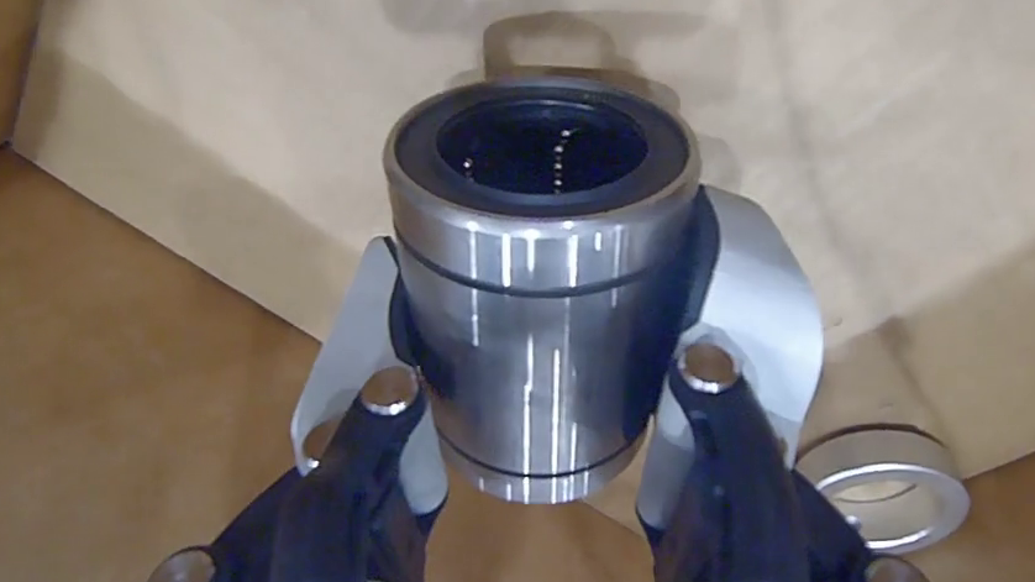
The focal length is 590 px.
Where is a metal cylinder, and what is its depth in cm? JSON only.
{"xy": [551, 246], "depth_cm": 8.5}
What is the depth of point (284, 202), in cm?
15.5
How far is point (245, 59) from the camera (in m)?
0.133
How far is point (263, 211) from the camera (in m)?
0.158
